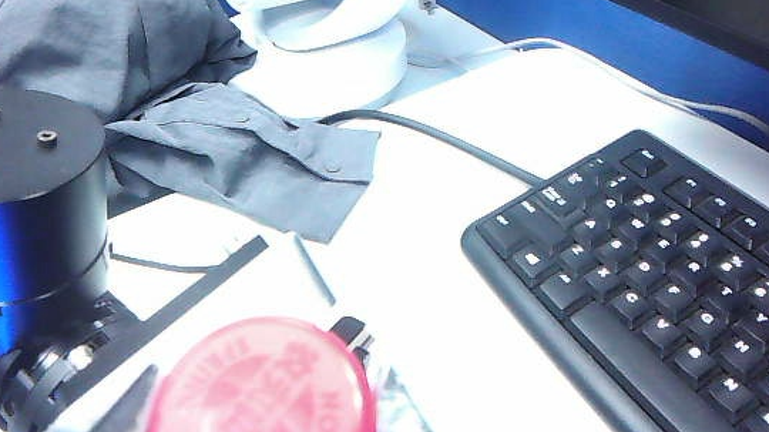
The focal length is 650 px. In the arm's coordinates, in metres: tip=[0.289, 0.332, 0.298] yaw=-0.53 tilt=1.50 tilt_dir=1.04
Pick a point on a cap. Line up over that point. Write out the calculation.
Cap: at (259, 394)
Where the gripper would land: (269, 375)
Error right in the image ~ 0.001 m
Error up in the image ~ -0.009 m
Image right, in the arm's axes = (cos(yaw), sin(yaw)) = (cos(-0.53), sin(-0.53)) = (0.863, -0.506)
Image up, in the arm's axes = (-sin(yaw), cos(yaw)) = (0.506, 0.863)
Move = error right * image right + error up * image up = 0.001 * (0.863, -0.506) + (-0.009) * (0.506, 0.863) = (-0.004, -0.008) m
Target = tip + move = (0.289, 0.332) + (-0.004, -0.008) = (0.285, 0.324) m
Length of the move = sqrt((-0.004)**2 + (-0.008)**2) = 0.009 m
Already lined up (within 0.02 m)? 0.009 < 0.02, so yes
